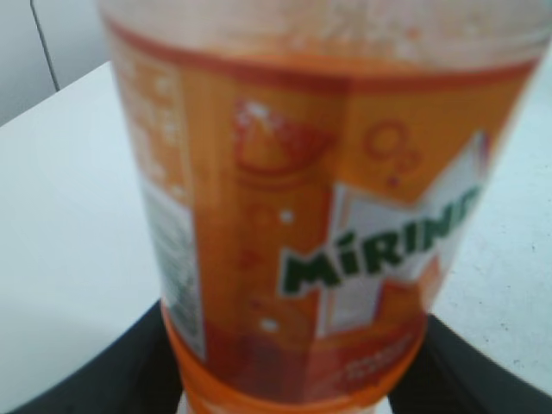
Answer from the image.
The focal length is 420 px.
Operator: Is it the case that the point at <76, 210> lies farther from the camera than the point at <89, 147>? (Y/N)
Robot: N
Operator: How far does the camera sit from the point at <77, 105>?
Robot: The depth is 34.3 cm.
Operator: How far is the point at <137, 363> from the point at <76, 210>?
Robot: About 19.5 cm.
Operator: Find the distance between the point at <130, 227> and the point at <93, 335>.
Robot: I get 6.8 cm.
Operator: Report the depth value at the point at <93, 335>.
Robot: 19.1 cm from the camera.
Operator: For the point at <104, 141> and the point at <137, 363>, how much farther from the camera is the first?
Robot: Roughly 22.6 cm.
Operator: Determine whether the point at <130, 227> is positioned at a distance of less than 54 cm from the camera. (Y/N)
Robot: Y
